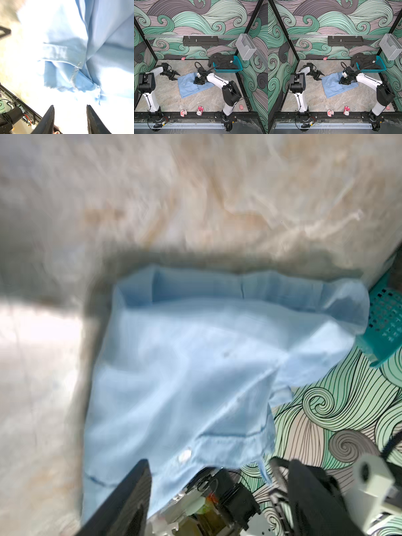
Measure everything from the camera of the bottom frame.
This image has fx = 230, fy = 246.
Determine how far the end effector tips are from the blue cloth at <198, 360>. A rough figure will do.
5 cm
